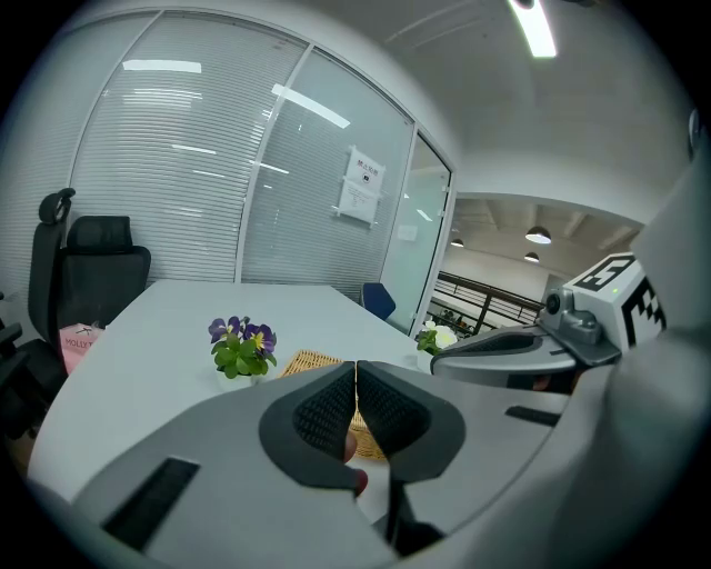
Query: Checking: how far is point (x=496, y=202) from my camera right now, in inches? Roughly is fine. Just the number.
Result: 136
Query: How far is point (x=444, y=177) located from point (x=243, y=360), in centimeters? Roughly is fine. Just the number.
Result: 258
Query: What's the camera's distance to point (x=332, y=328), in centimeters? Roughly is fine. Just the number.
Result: 59
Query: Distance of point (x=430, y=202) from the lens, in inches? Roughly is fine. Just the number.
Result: 70
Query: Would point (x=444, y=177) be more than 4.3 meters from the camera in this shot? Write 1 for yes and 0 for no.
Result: 0
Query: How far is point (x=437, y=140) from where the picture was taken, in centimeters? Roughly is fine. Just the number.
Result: 145
